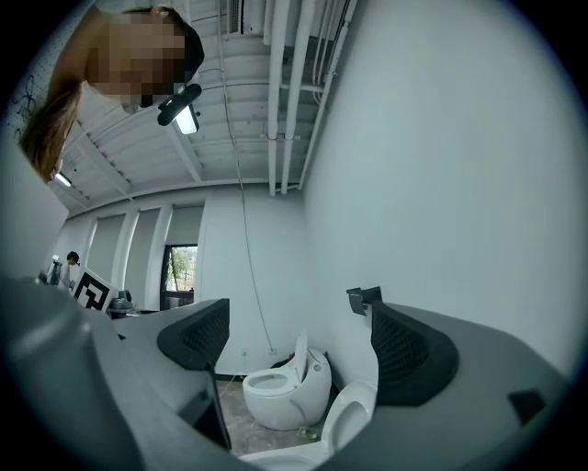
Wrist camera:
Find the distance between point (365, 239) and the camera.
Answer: 0.73 m
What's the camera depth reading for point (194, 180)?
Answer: 1.86 m
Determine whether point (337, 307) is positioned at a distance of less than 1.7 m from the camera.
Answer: yes
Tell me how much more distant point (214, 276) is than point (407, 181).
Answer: 1.17 m
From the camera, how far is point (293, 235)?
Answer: 1.93 m
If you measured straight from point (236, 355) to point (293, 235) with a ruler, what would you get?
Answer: 1.70 m
